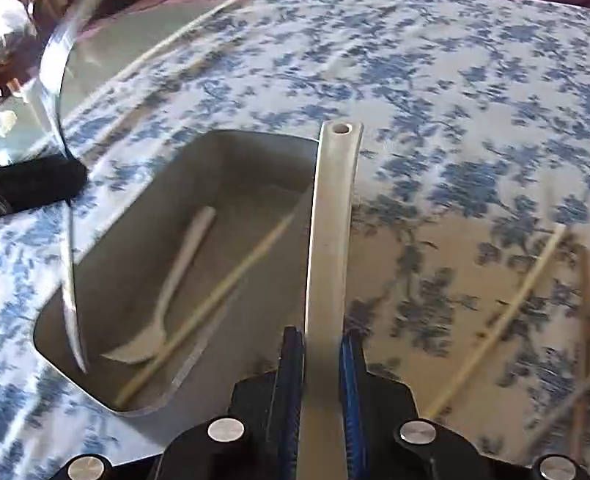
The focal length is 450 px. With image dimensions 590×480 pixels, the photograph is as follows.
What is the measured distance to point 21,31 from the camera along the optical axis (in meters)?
1.543

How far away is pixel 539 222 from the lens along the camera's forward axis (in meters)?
0.271

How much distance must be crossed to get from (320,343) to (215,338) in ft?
0.338

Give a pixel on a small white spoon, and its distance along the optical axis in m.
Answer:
[176,280], 0.304 m

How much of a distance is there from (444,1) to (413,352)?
563 millimetres

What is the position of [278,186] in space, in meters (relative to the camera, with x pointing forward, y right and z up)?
(0.345, -0.013, 0.041)

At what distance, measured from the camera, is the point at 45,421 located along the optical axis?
25.2cm

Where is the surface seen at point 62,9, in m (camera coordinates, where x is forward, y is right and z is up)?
(1.538, -0.993, 0.958)

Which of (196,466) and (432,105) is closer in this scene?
(196,466)

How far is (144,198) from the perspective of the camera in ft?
1.000

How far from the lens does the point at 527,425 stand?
18.9 cm

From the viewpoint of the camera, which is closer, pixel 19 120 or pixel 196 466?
pixel 196 466

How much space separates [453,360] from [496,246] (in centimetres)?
8.6

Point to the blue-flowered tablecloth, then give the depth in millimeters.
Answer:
[543, 89], 375 millimeters

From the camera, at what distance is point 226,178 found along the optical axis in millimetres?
361

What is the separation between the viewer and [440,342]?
0.234m

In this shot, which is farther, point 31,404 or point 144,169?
point 144,169

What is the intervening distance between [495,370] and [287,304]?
12.5cm

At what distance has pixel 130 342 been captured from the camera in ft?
0.924

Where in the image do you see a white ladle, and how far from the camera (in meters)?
(329, 221), 0.128 meters

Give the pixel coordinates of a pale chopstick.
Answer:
(214,302)

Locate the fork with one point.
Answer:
[52, 86]
